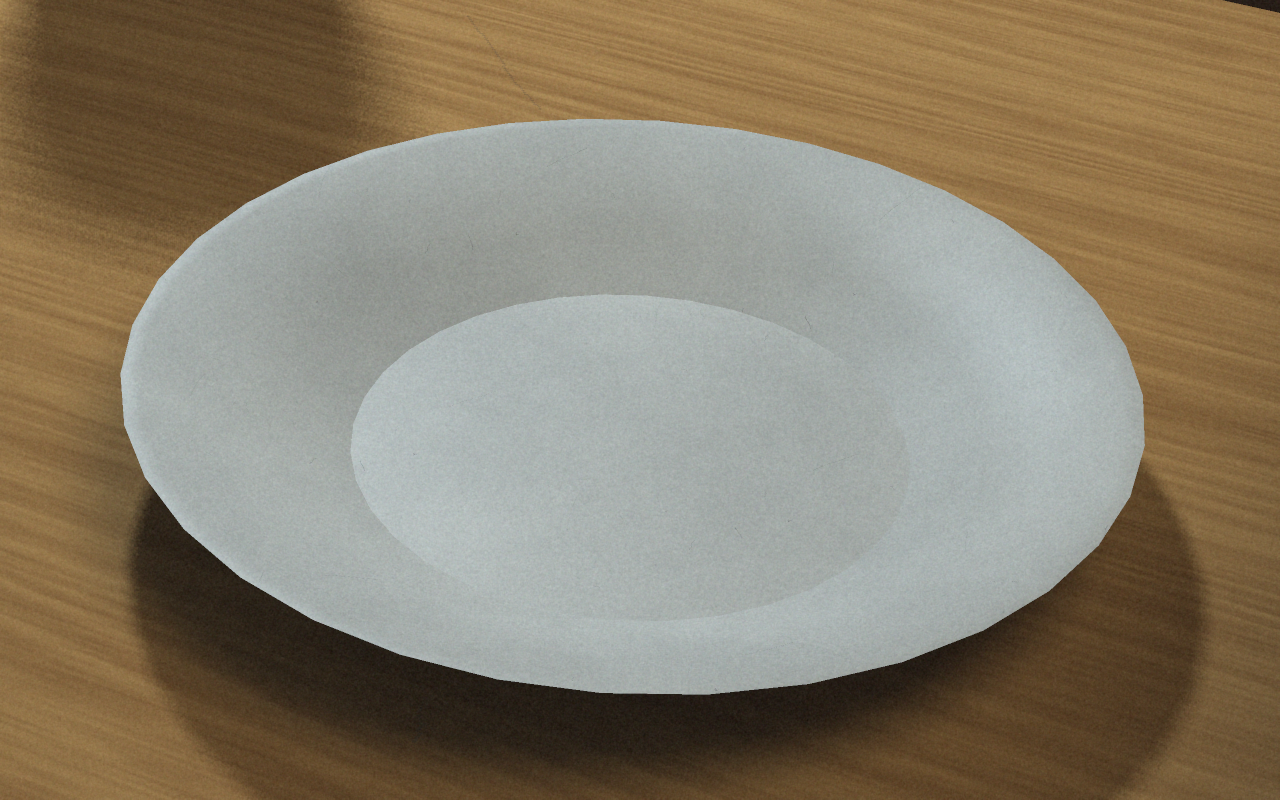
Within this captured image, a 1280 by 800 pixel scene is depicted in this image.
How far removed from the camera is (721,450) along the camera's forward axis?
421 millimetres

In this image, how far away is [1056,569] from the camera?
372 millimetres

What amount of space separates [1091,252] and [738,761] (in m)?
0.164

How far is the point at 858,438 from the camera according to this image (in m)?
0.426

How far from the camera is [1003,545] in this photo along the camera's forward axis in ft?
1.265

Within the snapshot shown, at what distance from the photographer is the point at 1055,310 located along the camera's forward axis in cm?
43.5

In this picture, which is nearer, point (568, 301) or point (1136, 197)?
point (568, 301)

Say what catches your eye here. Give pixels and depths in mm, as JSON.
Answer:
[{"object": "plate", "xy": [632, 406], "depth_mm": 431}]

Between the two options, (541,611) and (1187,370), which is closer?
(541,611)

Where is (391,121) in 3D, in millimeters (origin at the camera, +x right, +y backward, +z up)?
(-51, -518, 57)

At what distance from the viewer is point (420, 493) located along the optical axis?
0.408 metres

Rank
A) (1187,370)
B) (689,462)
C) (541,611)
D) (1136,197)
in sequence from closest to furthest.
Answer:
(541,611)
(689,462)
(1187,370)
(1136,197)

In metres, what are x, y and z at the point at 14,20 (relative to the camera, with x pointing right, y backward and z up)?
(-0.135, -0.548, 0.082)

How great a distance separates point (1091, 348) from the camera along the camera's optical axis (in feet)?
1.391

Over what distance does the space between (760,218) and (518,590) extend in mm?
109

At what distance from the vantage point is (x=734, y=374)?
1.445 feet

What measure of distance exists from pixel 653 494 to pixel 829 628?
0.165ft

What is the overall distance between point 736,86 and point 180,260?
152 mm
